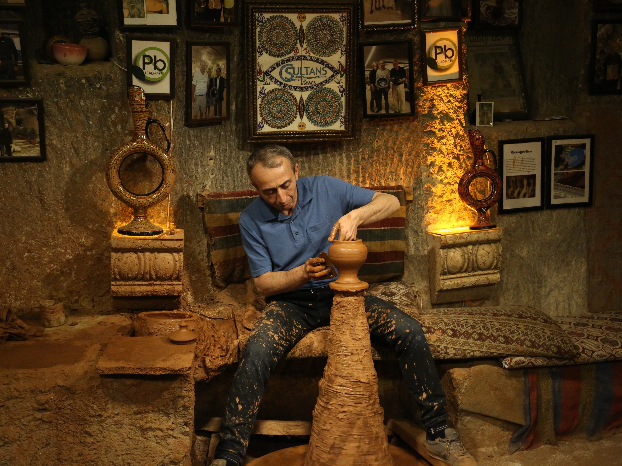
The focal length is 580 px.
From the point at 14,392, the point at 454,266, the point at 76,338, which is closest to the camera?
the point at 14,392

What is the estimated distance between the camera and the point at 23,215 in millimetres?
3609

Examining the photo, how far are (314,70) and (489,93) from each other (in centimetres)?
157

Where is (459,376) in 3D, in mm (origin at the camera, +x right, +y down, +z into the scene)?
(826, 799, 3230)

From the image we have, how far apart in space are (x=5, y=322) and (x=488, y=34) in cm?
397

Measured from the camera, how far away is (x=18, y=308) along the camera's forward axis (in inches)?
145

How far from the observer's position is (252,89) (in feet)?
12.2

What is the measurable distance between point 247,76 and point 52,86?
3.89 feet

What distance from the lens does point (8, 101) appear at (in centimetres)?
347

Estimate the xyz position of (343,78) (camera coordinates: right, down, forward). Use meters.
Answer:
(0.22, -1.02, 3.82)

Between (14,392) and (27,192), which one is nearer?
(14,392)

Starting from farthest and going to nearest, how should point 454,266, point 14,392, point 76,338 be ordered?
point 454,266 → point 76,338 → point 14,392

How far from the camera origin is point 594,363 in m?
3.46

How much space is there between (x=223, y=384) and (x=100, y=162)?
5.19 ft

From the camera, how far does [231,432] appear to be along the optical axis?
8.99 ft

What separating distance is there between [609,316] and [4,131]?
4054 millimetres

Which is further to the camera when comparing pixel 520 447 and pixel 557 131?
pixel 557 131

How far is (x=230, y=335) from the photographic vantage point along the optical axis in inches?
131

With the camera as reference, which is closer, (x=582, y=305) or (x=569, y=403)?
(x=569, y=403)

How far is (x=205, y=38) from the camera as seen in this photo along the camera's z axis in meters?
3.64

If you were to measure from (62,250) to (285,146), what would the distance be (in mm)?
1579

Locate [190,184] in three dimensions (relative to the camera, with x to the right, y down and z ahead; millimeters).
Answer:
(-784, -317, 3784)

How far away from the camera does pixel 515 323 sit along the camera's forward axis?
3493mm
